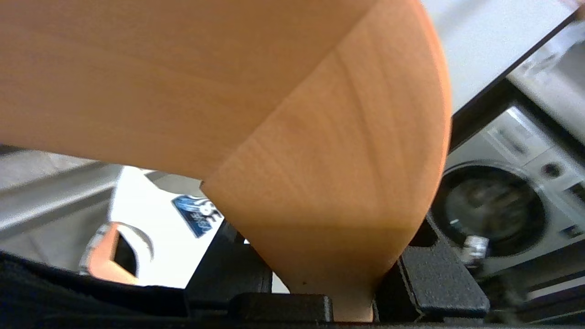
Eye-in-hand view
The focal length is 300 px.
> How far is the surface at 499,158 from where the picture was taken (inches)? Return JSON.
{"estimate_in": 48.4}
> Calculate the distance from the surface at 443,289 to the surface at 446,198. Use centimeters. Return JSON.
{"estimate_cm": 146.2}
